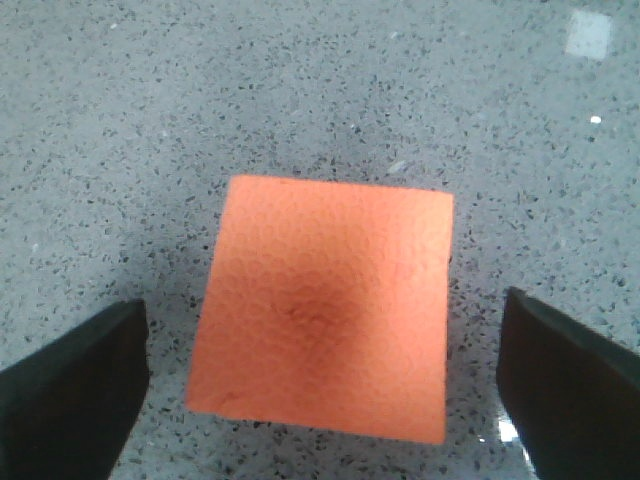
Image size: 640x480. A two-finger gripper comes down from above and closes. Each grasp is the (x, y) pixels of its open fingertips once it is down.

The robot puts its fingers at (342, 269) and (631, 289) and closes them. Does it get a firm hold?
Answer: No

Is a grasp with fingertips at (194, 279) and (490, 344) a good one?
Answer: Yes

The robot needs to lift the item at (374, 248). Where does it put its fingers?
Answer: [[201, 299], [474, 328]]

